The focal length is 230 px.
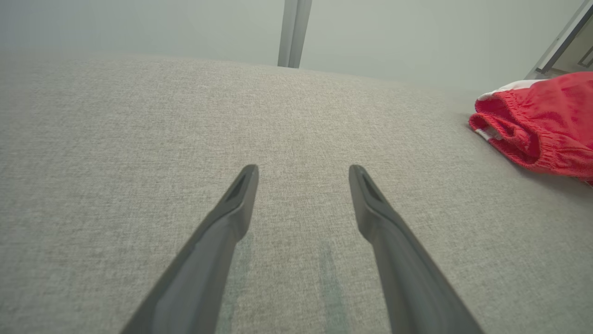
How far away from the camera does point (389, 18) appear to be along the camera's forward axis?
642mm

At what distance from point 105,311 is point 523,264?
0.840ft

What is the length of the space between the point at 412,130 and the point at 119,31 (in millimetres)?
666

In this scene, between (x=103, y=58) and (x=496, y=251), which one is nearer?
(x=496, y=251)

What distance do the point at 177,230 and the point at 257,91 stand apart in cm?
17.8

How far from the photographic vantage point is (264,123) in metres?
0.21

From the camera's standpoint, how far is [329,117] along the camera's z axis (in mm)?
241

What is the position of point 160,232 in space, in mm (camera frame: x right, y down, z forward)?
(-76, 42, 123)

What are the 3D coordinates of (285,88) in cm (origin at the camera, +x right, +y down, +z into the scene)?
(-1.5, -8.4, 27.7)

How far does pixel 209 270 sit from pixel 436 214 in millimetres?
169

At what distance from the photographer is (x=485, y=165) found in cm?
23.1

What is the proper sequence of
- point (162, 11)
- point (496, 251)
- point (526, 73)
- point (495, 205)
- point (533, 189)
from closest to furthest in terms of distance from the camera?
point (496, 251) < point (495, 205) < point (533, 189) < point (162, 11) < point (526, 73)

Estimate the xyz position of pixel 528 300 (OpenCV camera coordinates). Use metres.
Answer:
(0.150, 0.094, 0.137)

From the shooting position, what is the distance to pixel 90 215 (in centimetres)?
12.2

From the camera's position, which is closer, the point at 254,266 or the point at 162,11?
the point at 254,266

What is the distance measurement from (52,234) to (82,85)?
168mm

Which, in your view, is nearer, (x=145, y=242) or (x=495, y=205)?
(x=145, y=242)

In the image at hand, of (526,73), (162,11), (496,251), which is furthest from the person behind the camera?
(526,73)

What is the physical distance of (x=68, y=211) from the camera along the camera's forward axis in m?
0.12

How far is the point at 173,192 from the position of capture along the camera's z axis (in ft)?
0.47

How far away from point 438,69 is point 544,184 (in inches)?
27.24

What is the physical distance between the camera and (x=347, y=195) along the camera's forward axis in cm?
16.6

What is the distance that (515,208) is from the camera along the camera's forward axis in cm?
19.3
